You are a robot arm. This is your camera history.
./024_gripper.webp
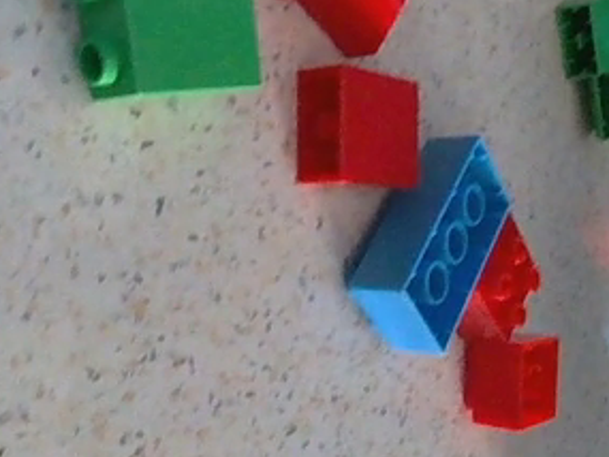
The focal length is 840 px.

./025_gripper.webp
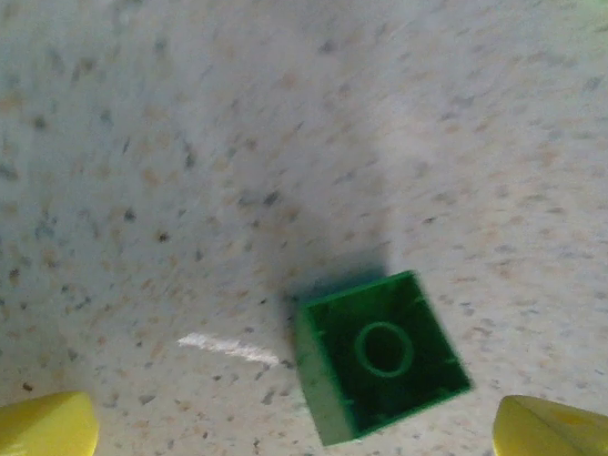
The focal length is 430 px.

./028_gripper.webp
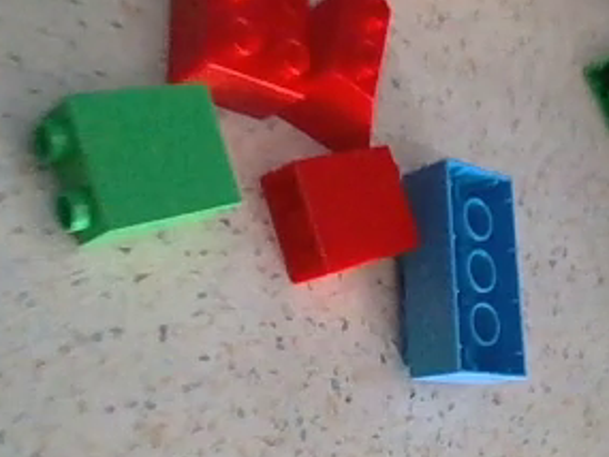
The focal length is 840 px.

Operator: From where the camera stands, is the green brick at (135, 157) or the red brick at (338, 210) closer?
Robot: green brick
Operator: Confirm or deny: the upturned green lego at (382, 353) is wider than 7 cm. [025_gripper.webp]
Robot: nope
